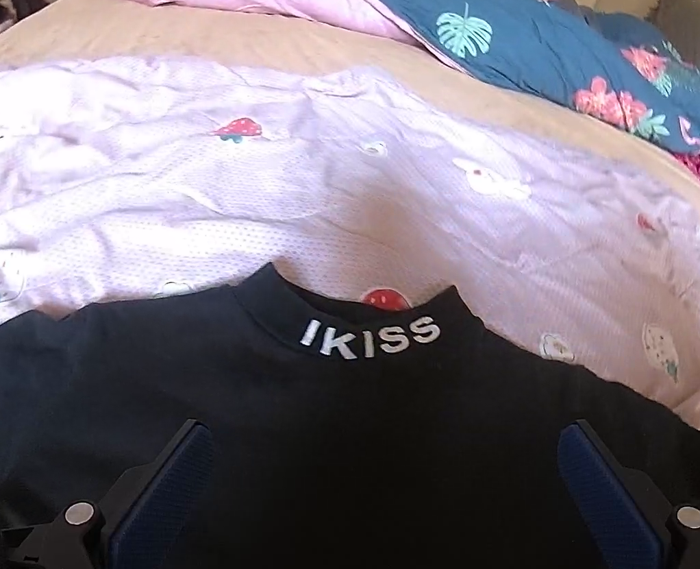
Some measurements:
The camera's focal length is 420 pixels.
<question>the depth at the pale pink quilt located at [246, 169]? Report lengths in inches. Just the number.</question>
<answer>14.5</answer>
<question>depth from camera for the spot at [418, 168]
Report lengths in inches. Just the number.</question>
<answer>16.8</answer>
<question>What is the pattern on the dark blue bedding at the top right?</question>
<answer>It has pink flowers and pale green tropical leaves.</answer>
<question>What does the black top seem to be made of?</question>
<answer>Soft fabric, perhaps cotton</answer>
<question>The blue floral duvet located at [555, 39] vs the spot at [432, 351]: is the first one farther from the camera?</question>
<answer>Yep.</answer>
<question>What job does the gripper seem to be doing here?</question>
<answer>Handling or folding a shirt</answer>
